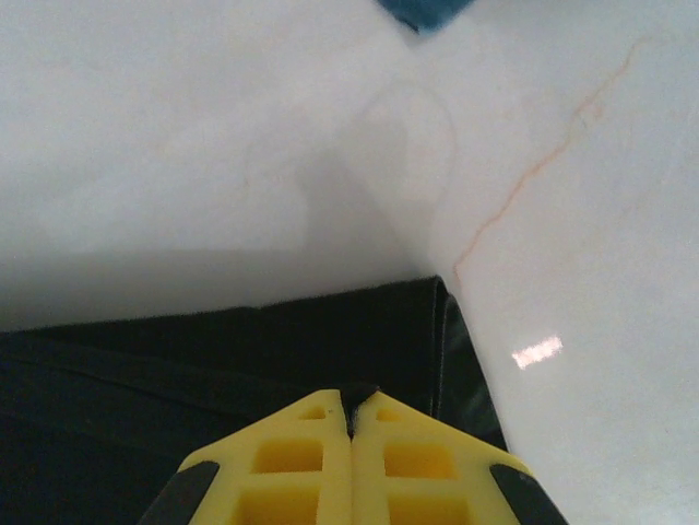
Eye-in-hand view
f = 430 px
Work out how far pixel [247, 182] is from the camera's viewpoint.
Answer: 17.1 centimeters.
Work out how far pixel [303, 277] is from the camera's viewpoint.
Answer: 17.9 centimeters.
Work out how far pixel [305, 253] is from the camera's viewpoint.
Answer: 17.7 centimeters.
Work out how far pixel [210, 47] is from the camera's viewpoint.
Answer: 15.9 centimeters.
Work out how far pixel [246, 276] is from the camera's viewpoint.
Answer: 18.0 centimeters.
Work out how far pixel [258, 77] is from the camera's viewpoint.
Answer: 16.1 centimeters.
